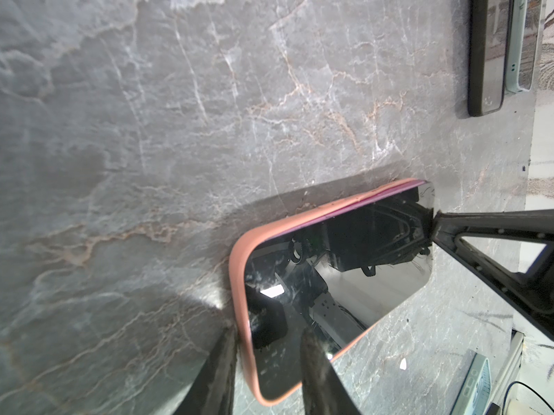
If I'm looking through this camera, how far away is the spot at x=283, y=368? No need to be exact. around 10 centimeters
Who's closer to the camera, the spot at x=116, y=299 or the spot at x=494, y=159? the spot at x=116, y=299
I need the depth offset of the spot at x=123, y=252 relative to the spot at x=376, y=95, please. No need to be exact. around -7 centimeters
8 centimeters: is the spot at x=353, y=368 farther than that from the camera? yes
